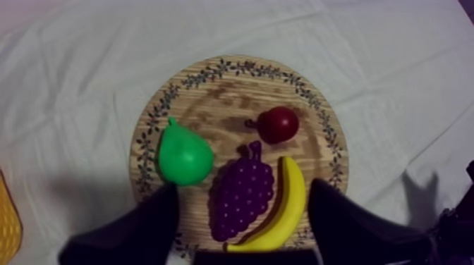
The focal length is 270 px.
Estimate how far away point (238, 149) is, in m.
0.392
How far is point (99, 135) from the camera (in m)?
0.356
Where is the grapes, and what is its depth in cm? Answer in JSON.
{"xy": [242, 198], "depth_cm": 32.9}
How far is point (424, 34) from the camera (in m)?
0.564
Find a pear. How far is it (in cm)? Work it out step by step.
Pixel: (183, 155)
Edges: (160, 142), (207, 176)
Size in pixels = sqrt((207 - 160)^2 + (176 - 142)^2) = 58 px
Physical size: about 7.1 cm
Distance = focal length * physical size / size in pixels = 270 * 7.1 / 58 = 33.1 cm
